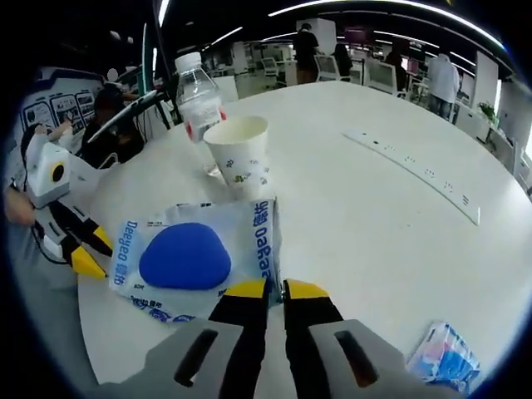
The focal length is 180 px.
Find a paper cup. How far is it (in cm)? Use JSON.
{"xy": [243, 154], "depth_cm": 15.5}
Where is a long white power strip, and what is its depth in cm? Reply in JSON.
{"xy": [388, 151], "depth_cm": 24.7}
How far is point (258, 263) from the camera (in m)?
0.140
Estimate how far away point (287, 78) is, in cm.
347.1
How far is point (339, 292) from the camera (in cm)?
12.3
